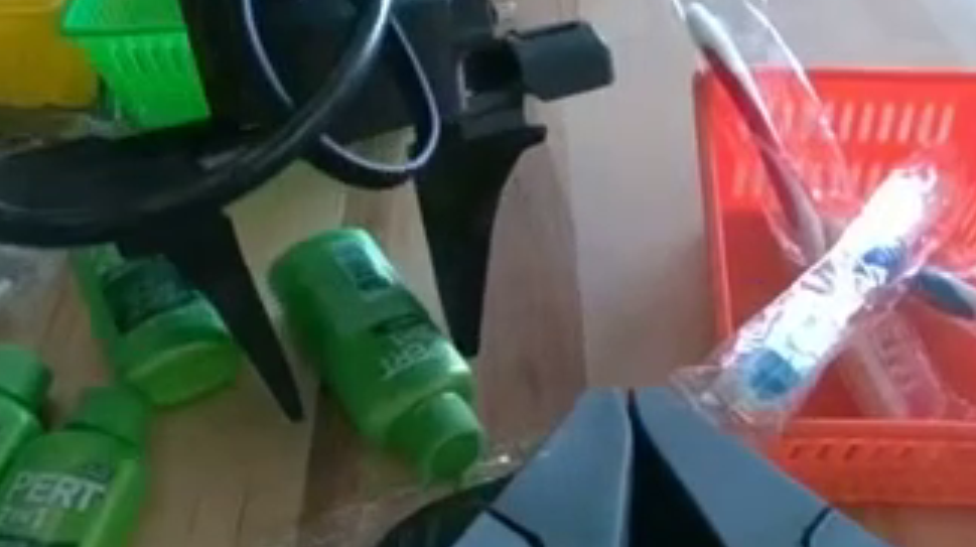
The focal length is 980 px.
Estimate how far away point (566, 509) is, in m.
0.073
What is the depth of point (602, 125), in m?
0.408
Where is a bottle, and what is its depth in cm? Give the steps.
Pixel: (367, 339)
Edges: (332, 395), (432, 320)
Size in pixels = √((432 − 332)² + (395 − 320)²) = 125 px
Actual size ≈ 3.6 cm
Depth = focal length × actual size / size in pixels = 980 × 3.6 / 125 = 28.2 cm
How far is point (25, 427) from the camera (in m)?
0.284
